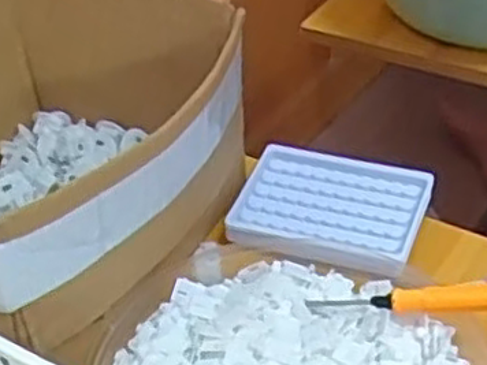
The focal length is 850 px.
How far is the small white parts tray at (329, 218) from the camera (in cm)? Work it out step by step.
Endpoints: (242, 187), (419, 228)
True size ≈ 13.3 cm
Apparent size = √((419 - 242)² + (228 - 187)²) = 182 px
Depth = focal length · true size / apparent size = 850 · 13.3 / 182 = 62.1 cm
